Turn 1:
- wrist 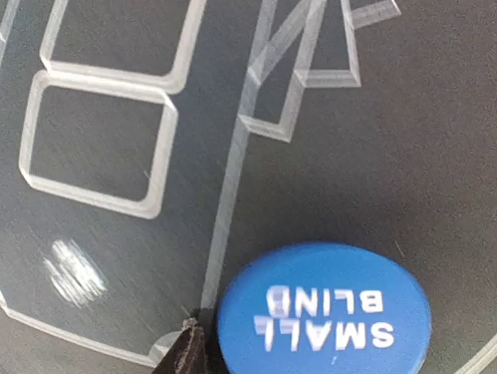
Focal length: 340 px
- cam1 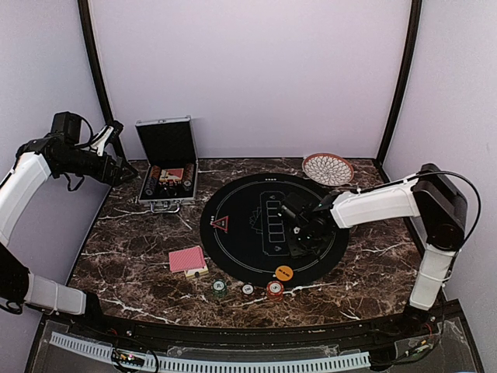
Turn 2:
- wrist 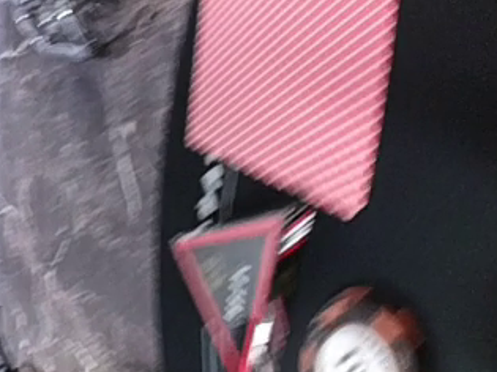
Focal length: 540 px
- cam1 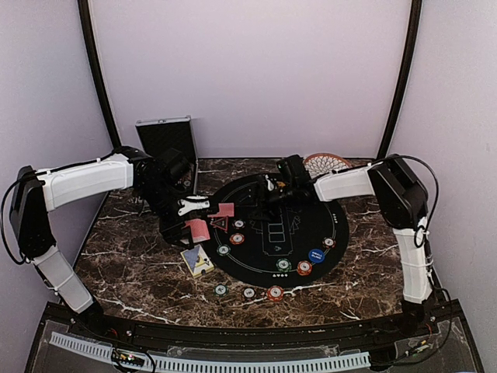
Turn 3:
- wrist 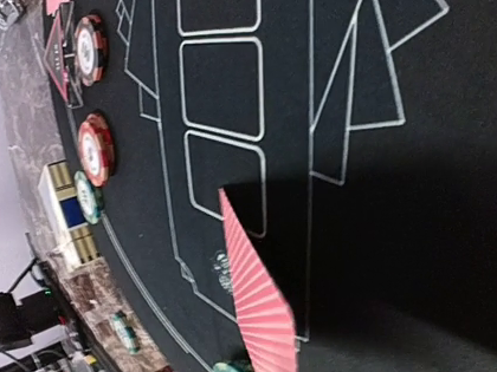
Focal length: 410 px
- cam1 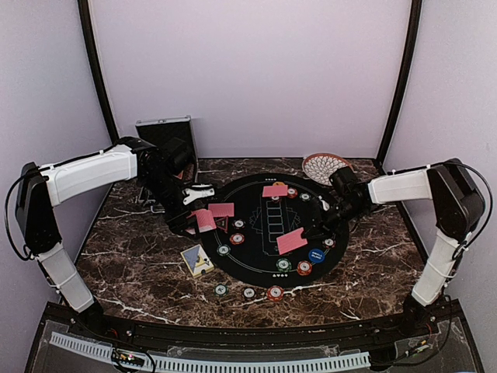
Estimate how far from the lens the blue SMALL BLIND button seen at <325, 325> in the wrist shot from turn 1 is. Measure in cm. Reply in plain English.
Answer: It's roughly 7.0 centimetres from the lens.
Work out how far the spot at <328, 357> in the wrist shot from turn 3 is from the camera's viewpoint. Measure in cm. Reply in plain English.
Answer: Around 13.3 centimetres.
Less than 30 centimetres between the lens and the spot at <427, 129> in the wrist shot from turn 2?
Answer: Yep
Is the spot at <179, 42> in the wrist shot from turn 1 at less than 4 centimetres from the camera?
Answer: Nope
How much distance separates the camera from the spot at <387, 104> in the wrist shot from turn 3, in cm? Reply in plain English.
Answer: The depth is 9.2 centimetres.
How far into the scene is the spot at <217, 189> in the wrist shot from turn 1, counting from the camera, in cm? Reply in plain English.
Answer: Around 9.3 centimetres.
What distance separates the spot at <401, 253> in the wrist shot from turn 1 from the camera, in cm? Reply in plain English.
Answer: It's roughly 9.6 centimetres from the lens.
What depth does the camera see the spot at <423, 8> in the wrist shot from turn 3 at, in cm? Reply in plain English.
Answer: I'd say 7.8 centimetres.
